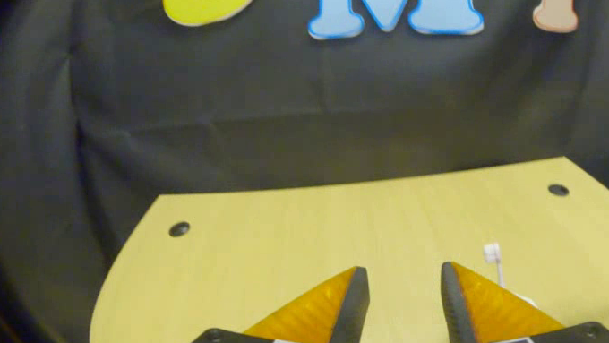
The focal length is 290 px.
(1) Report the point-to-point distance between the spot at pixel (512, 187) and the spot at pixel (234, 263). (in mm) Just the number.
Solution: 528
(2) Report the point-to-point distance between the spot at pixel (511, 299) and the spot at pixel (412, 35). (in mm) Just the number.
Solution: 583
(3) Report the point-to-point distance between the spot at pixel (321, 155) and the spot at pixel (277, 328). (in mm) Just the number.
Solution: 620
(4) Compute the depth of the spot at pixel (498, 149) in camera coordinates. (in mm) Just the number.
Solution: 583
